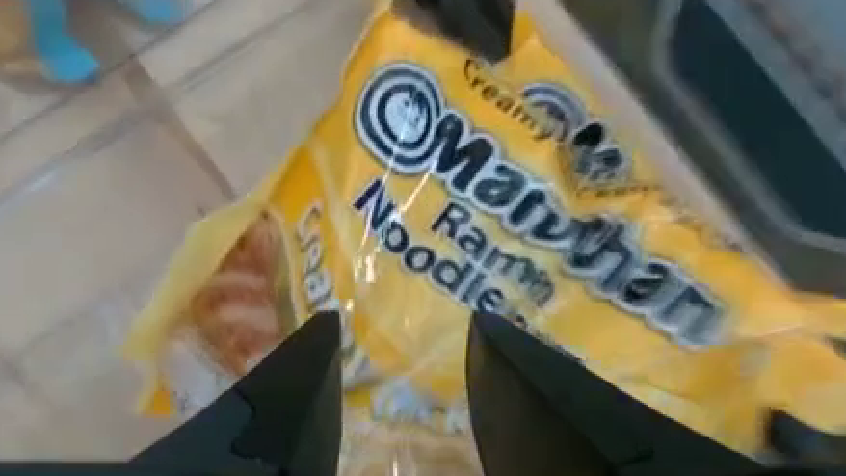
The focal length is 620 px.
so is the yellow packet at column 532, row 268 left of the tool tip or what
No
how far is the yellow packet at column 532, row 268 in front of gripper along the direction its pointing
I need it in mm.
30mm
